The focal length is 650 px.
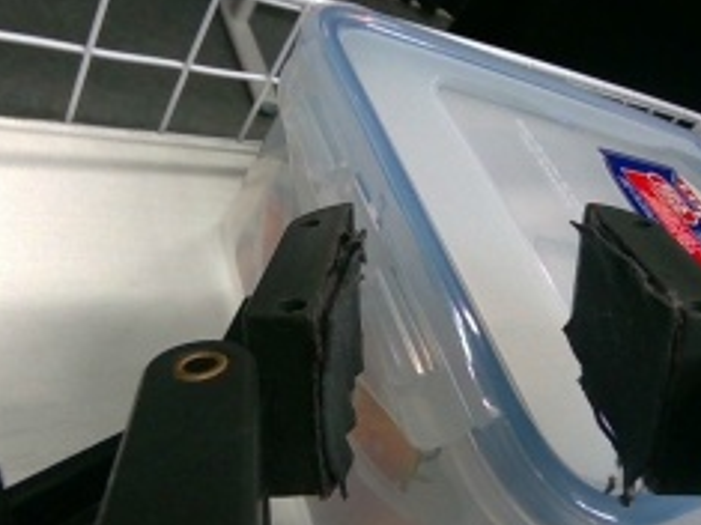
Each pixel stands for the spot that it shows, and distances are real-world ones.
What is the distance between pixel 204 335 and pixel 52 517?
87 millimetres

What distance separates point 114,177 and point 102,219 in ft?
0.052

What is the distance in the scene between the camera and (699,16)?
3.565 ft

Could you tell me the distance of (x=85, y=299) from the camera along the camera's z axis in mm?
147

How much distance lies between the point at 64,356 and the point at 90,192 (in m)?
0.046

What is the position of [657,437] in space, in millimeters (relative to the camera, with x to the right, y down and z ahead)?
(37, 21, 75)

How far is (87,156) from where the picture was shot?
0.566 ft

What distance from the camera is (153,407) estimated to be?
6.5cm

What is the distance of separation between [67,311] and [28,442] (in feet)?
0.095

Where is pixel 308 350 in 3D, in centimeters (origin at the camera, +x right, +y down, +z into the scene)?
(-0.4, 1.0, 7.4)

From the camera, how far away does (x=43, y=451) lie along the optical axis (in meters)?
0.125

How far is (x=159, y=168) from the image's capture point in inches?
7.17

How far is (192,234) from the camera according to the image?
0.568ft

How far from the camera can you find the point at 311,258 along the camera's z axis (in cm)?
8.6

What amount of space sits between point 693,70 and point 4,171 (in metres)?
1.230

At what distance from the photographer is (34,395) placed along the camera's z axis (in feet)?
0.427

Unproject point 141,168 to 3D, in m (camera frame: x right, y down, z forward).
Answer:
(-0.055, -0.025, 0.179)
